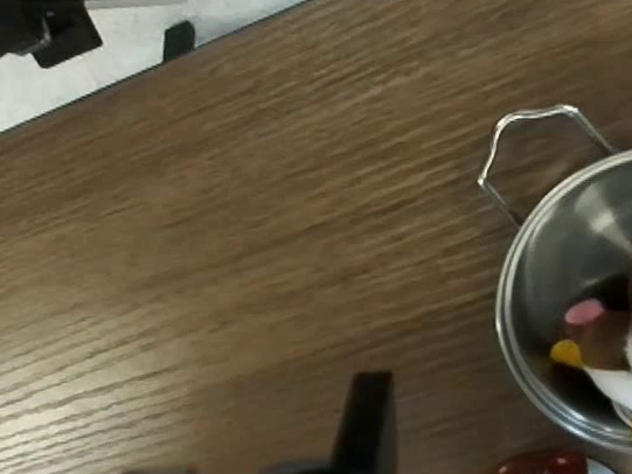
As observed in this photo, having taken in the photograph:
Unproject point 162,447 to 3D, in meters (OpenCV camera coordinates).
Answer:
(-0.056, 0.079, 0.332)

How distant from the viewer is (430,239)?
0.282 m

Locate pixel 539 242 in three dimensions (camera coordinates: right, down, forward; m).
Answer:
(0.068, 0.001, 0.257)

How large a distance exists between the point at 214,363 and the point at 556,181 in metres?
0.137

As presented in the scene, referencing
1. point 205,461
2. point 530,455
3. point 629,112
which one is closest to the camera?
point 629,112

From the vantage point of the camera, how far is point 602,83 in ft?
0.829

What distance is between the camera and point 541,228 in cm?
25.5

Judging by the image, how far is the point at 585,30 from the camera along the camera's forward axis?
250 mm

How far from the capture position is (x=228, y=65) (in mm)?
282

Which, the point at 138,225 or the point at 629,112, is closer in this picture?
the point at 629,112

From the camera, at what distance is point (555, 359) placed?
258mm

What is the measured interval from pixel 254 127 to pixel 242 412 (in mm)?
104

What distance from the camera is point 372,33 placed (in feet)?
0.876

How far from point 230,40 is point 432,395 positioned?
0.134m

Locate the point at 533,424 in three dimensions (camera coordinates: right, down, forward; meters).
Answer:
(0.076, 0.066, 0.292)

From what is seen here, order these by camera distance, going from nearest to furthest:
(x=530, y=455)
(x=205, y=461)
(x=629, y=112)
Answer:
(x=629, y=112), (x=530, y=455), (x=205, y=461)

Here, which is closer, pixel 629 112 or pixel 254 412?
pixel 629 112

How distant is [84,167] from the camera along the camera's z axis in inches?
11.99

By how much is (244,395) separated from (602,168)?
153 millimetres

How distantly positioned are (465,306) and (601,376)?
0.064m

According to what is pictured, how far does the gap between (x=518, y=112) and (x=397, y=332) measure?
86 mm

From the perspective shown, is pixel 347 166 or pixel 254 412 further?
pixel 254 412

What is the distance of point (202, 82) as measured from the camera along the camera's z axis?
286 mm
